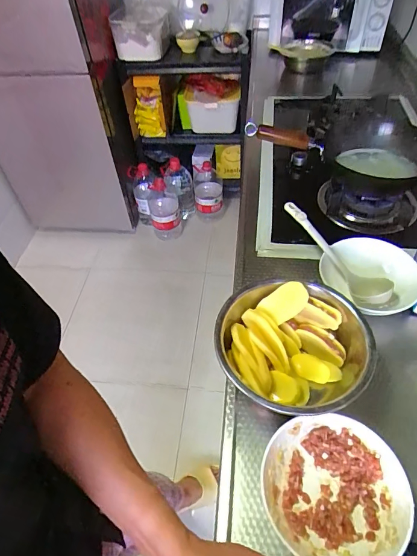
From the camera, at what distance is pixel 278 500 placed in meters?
0.472

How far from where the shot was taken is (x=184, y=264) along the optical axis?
187.9 centimetres

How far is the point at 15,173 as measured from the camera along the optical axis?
182.4 cm

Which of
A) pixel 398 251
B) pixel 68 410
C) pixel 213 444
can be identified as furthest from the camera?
pixel 213 444

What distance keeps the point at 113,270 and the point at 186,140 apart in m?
0.756

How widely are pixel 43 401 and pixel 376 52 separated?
1.947m

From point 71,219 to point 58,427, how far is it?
1.797 m

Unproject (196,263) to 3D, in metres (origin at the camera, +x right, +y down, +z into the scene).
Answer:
(-0.060, -0.076, 1.892)

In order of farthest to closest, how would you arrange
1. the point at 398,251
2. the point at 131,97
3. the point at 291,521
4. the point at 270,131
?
the point at 131,97 → the point at 270,131 → the point at 398,251 → the point at 291,521

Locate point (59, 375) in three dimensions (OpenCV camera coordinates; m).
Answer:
(-0.153, 0.100, 0.376)

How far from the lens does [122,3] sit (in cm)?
165.9

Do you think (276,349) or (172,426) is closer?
(276,349)

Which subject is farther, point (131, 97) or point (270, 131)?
point (131, 97)

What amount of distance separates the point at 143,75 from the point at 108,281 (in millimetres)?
973

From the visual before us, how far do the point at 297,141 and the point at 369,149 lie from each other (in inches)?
8.01

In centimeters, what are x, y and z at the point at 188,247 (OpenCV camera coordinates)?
(-10.5, -15.9, 191.8)

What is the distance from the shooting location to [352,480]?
0.490 metres

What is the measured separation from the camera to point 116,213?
1.941 m

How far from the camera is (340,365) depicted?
23.54 inches

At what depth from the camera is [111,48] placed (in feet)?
5.097

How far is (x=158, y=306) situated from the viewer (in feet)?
5.803

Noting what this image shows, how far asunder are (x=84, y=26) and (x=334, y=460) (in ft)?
5.282

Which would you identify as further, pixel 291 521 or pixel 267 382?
pixel 267 382
